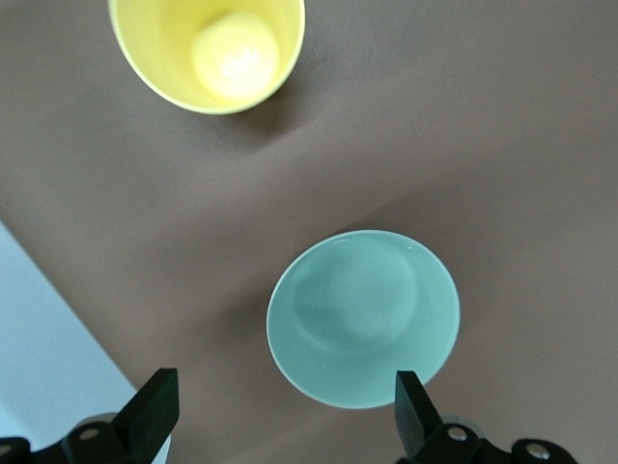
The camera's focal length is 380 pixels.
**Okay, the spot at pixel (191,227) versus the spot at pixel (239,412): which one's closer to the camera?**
the spot at pixel (191,227)

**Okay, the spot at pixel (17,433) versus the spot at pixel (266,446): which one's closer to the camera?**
the spot at pixel (17,433)

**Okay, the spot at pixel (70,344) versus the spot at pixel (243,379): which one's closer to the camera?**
the spot at pixel (70,344)

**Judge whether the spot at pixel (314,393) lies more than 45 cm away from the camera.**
nope

